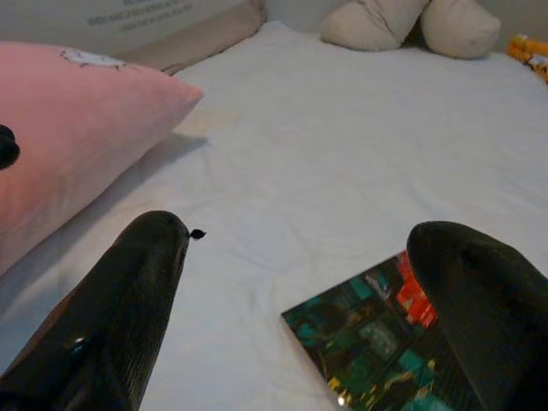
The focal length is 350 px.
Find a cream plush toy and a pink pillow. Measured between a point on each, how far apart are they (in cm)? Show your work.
Cream plush toy: at (459, 29), depth ≈ 87.1 cm
Pink pillow: at (84, 113), depth ≈ 31.8 cm
Gap in the image plane ≈ 73.8 cm
Depth gap = 87.1 − 31.8 = 55.3 cm
Straight-line distance = √(gap in the image plane² + depth gap²) = √(73.8² + 55.3²) = 92.2 cm
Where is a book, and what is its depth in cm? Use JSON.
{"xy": [370, 333], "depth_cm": 27.0}
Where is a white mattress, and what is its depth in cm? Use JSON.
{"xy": [317, 149], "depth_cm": 50.8}
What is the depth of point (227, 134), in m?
0.533
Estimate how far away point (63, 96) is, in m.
0.311
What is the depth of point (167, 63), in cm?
73.2
